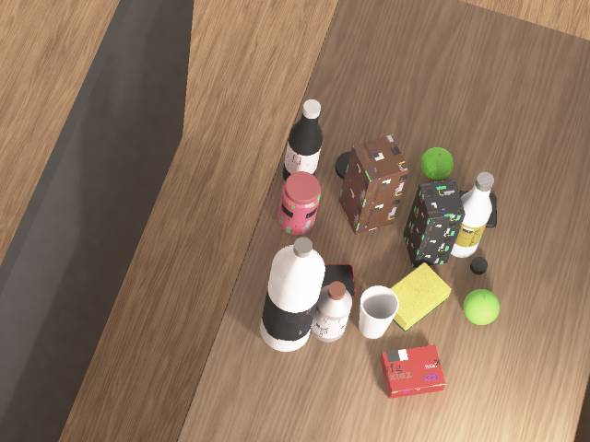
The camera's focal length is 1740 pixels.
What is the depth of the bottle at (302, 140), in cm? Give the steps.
Real size: about 5.9 cm
Endpoints: (288, 138), (321, 144)
Apparent size = sqrt((321 - 288)^2 + (144 - 138)^2) = 34 px
Distance = focal length * real size / apparent size = 1740 * 5.9 / 34 = 301.9 cm
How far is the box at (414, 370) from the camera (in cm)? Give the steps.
Real size: about 10.1 cm
Endpoints: (384, 375), (440, 367)
Apparent size = sqrt((440 - 384)^2 + (375 - 367)^2) = 57 px
Distance = focal length * real size / apparent size = 1740 * 10.1 / 57 = 308.3 cm
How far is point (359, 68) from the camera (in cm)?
335.5
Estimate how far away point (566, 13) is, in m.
4.520
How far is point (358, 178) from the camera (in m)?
3.059
